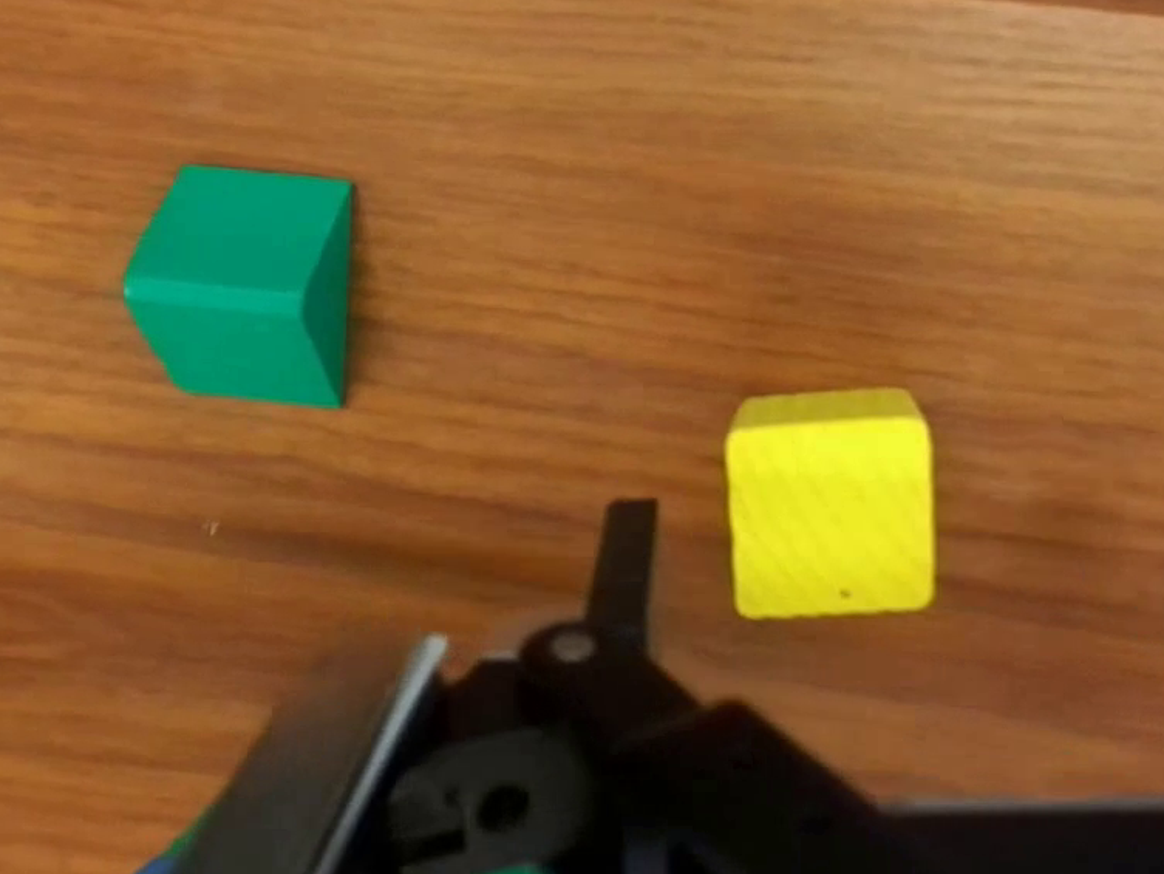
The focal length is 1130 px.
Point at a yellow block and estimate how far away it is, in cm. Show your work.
Pixel: (827, 449)
Opposite edges: (730, 510), (932, 497)
Span in the image = √((932 − 730)² + (510 − 497)²) = 202 px
Actual span ≈ 3.2 cm
Distance = focal length × actual span ÷ span in the image = 1130 × 3.2 ÷ 202 = 17.9 cm
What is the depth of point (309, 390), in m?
0.20
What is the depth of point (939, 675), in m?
0.21
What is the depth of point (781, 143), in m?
0.20
